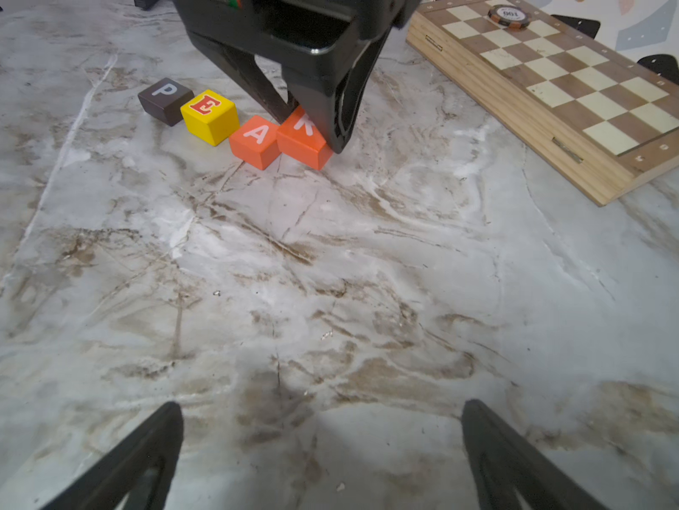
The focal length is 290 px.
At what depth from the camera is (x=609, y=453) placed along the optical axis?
13.7cm

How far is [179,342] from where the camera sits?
14.1cm

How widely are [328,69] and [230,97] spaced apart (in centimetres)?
18.8

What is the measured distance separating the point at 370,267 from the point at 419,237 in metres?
0.039

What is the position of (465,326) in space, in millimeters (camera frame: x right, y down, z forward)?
(68, 36, 160)

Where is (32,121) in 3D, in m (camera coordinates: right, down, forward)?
(-0.242, -0.098, 0.210)

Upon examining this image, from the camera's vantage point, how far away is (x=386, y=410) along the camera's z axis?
13.6 centimetres

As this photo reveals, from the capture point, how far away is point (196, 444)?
121 millimetres

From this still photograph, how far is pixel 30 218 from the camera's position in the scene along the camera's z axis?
168 mm

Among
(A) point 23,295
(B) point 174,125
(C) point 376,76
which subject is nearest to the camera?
(A) point 23,295

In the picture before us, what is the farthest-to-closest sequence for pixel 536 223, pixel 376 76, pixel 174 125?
pixel 376 76, pixel 174 125, pixel 536 223

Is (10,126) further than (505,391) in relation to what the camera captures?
Yes

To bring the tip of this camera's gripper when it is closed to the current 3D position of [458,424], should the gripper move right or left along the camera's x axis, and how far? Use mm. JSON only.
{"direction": "right", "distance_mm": 60}

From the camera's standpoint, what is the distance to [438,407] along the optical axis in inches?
5.46

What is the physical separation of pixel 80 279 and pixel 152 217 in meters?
0.050

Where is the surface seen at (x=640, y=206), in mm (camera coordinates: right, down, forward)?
(213, -32, 216)

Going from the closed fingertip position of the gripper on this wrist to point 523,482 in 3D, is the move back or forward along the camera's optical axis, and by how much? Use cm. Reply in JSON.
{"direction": "back", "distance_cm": 2.4}

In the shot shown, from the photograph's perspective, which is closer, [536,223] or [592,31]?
[536,223]

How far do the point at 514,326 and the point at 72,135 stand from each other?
32.6 cm

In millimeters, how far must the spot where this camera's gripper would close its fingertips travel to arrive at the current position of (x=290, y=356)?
52

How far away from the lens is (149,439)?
7.5cm

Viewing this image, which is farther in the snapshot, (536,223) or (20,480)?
(536,223)

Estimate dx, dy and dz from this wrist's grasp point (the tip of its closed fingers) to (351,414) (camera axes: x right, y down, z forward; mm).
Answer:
(10, 19, 38)

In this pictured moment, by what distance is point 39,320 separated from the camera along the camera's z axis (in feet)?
0.457

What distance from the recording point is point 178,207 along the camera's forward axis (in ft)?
0.599

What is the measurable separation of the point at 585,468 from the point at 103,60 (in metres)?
0.440

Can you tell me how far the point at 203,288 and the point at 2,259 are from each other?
11.9cm
